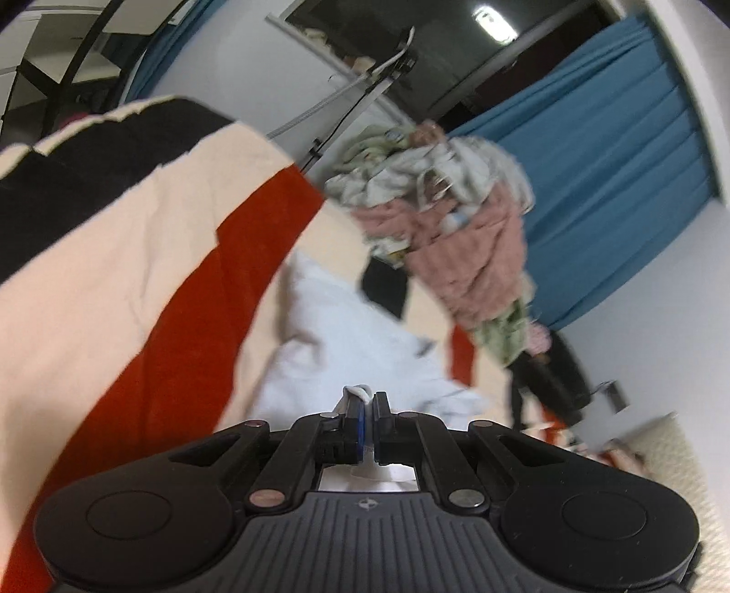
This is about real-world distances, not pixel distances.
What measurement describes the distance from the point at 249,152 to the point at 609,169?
5.973 ft

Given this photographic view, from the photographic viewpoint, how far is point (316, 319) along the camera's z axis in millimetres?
322

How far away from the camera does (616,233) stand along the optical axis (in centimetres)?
157.2

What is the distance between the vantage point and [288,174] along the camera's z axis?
0.504m

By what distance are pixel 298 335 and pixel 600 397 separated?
72.79 inches

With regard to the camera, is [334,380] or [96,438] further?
[334,380]

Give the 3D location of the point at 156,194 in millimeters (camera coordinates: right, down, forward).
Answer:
(-204, -121, 267)

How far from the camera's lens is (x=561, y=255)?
5.557ft

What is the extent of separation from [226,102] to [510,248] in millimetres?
1413

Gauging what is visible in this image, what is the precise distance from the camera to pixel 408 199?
1135mm

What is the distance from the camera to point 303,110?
1308mm

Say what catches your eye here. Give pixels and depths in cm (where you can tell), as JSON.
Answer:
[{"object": "white garment", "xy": [360, 351]}, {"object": "striped blanket", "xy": [113, 283], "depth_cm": 19.7}]

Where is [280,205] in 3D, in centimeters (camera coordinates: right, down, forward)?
(-12.1, -15.6, 43.9)

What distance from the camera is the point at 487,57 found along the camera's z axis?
124.1cm

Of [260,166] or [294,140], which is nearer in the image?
[260,166]

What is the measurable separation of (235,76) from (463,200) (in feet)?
3.914

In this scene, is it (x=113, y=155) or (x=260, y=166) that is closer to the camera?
(x=113, y=155)

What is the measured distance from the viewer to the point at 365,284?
50.6 cm
